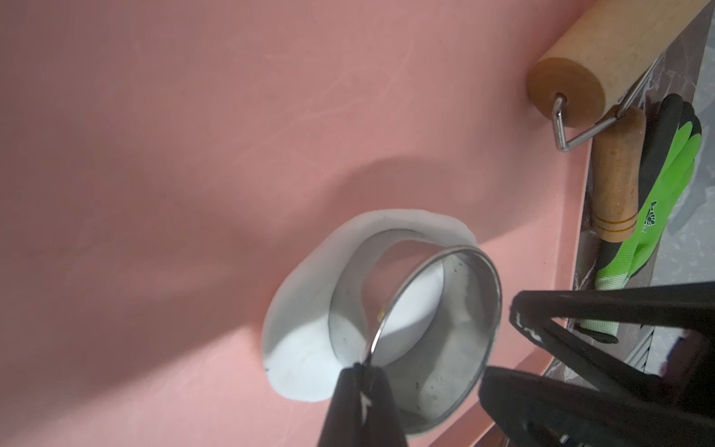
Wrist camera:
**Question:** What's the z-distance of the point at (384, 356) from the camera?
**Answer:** 14.1 cm

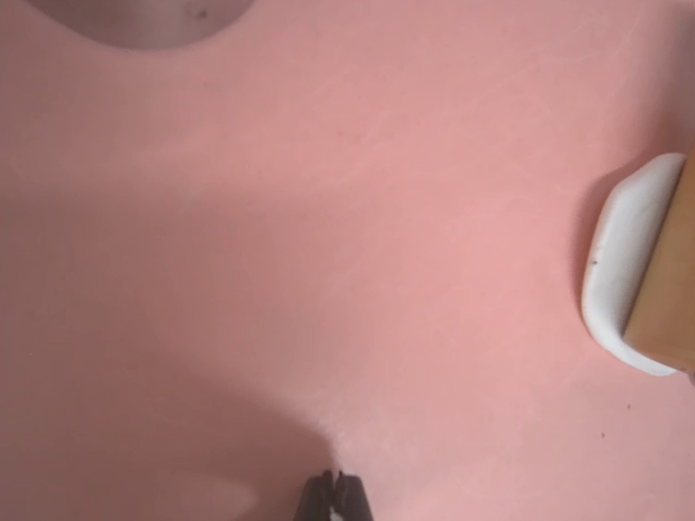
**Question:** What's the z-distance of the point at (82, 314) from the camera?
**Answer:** 7.2 cm

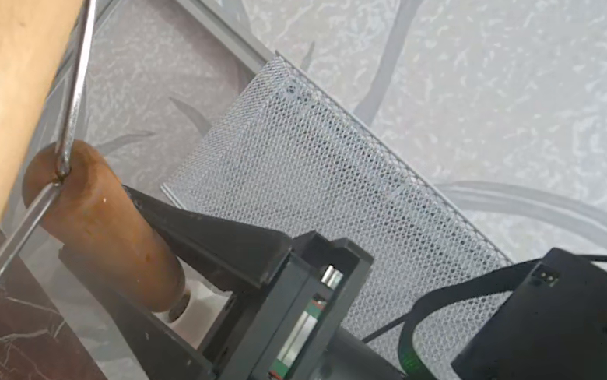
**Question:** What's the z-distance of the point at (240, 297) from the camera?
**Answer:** 20.8 cm

